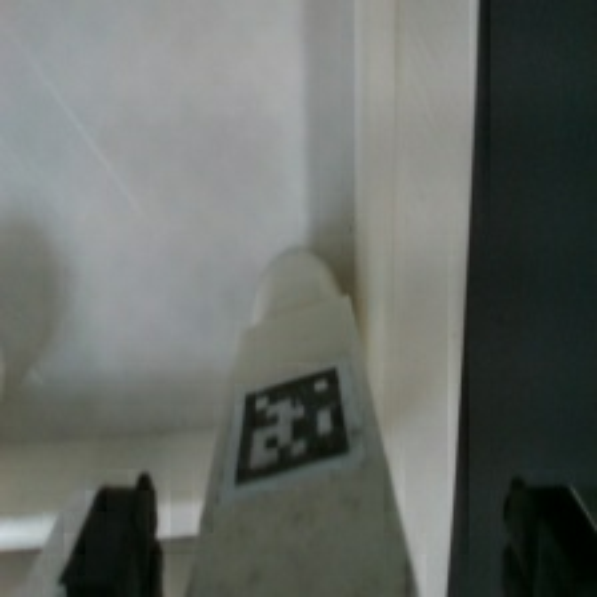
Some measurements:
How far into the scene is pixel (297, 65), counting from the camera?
Pixel (297, 65) sits about 13.1 cm away.
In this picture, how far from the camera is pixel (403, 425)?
It's 12.5 cm away.
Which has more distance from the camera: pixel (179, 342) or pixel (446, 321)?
Pixel (179, 342) is further away.
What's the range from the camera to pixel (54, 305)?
It's roughly 13.9 cm from the lens.
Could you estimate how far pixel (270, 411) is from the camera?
Its depth is about 8.6 cm.
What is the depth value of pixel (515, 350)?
It's roughly 15.4 cm from the lens.
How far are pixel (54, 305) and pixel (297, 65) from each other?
That's roughly 9.1 cm.
